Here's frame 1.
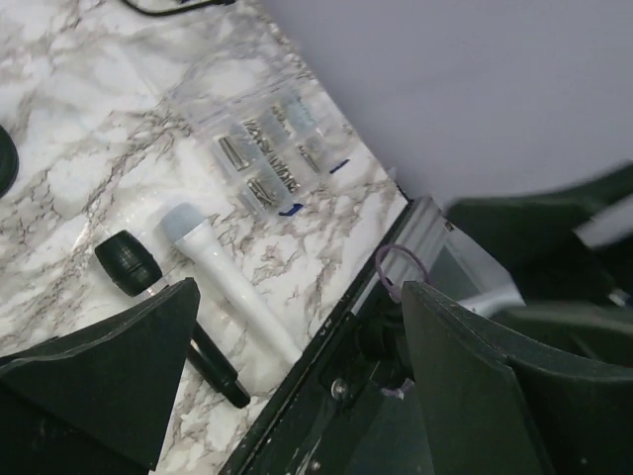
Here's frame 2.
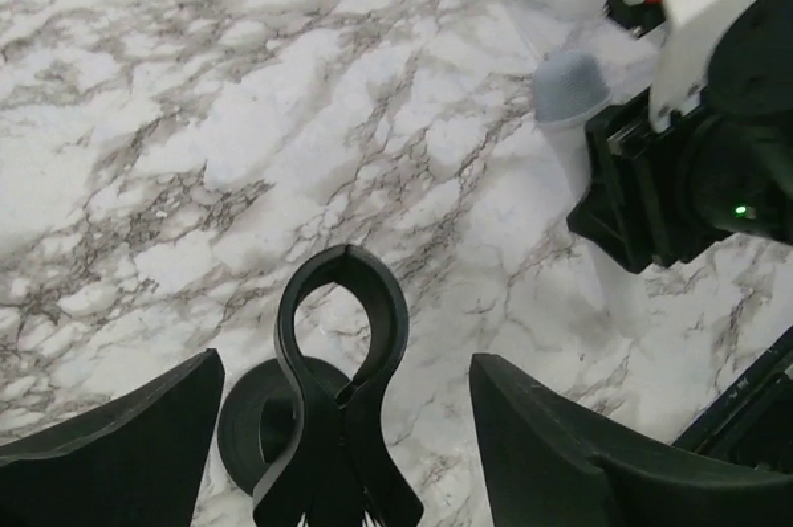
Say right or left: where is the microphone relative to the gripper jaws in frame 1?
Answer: Left
